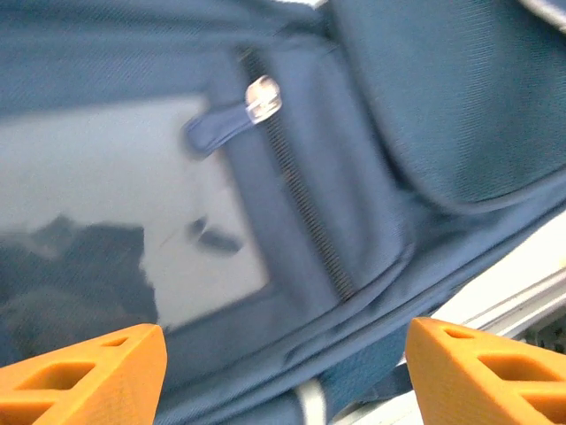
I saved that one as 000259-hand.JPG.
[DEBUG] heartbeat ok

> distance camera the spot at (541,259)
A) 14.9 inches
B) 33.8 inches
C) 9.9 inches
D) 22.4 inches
A
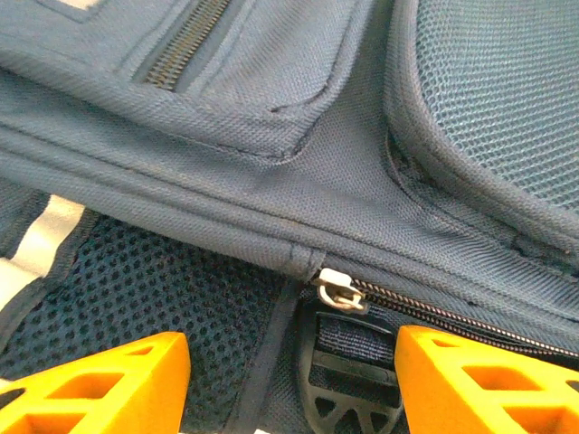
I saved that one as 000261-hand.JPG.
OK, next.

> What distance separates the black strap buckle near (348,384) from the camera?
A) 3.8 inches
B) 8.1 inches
A
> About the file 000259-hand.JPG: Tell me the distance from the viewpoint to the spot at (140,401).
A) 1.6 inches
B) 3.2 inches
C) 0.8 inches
B
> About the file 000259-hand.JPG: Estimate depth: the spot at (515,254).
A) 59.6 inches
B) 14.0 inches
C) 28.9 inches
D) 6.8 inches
B
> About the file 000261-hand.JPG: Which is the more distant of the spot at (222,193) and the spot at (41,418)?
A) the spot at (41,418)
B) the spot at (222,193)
B
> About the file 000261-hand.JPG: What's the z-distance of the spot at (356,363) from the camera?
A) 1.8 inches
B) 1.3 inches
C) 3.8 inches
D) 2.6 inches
C
